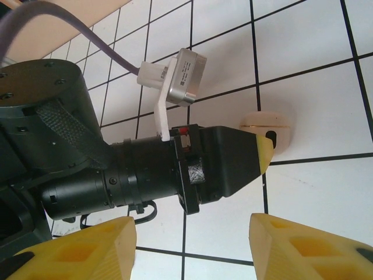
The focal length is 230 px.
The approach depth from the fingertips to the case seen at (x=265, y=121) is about 0.16 m.
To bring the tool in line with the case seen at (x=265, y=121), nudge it right.
